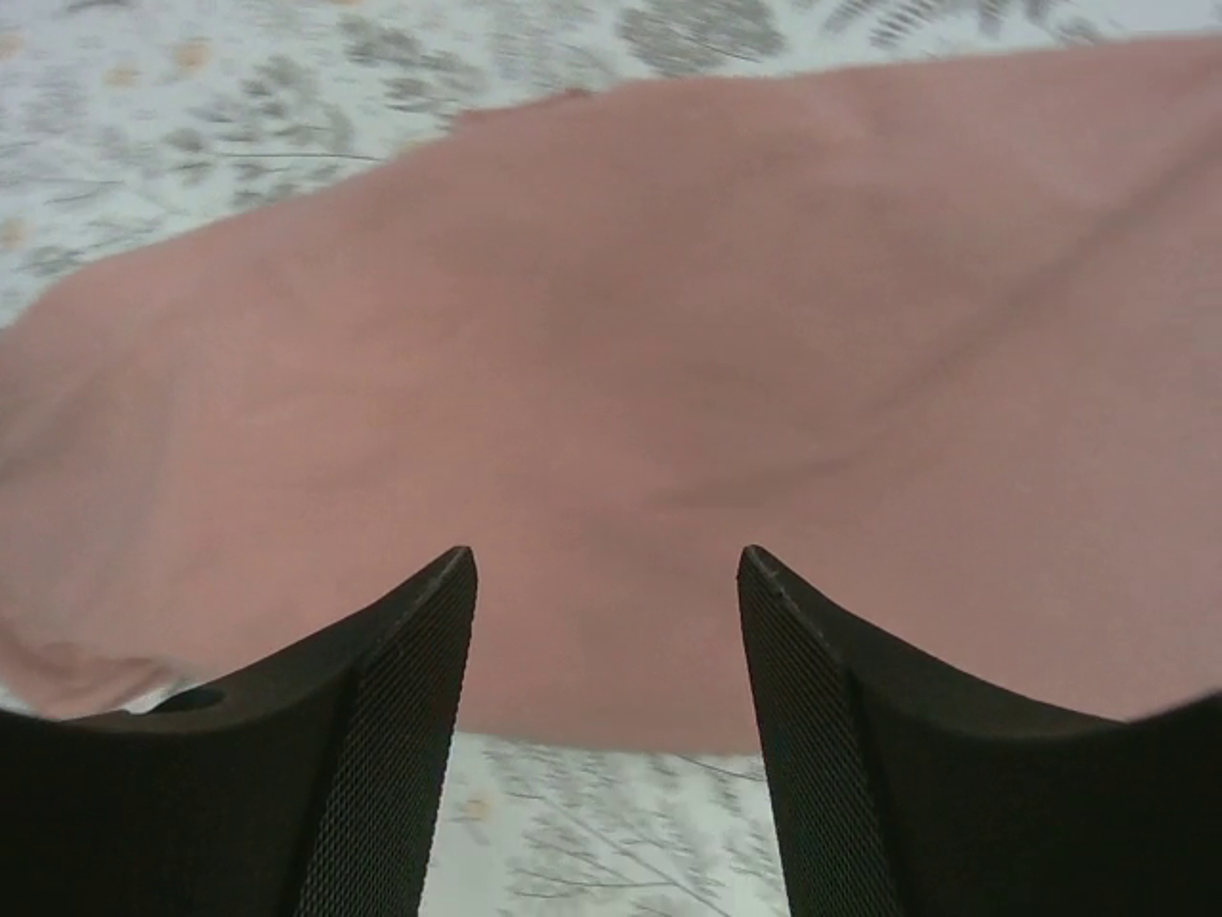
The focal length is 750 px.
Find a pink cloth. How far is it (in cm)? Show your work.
Location: (631, 325)
Endpoints: (589, 100), (643, 750)
Size in the image = sqrt((643 - 589)^2 + (750 - 100)^2) = 652 px
Actual size ≈ 28.1 cm
Distance = focal length * actual size / size in the image = 750 * 28.1 / 652 = 32.3 cm
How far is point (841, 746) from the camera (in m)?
0.083
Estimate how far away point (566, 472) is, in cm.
31.8
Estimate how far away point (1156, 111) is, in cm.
29.6
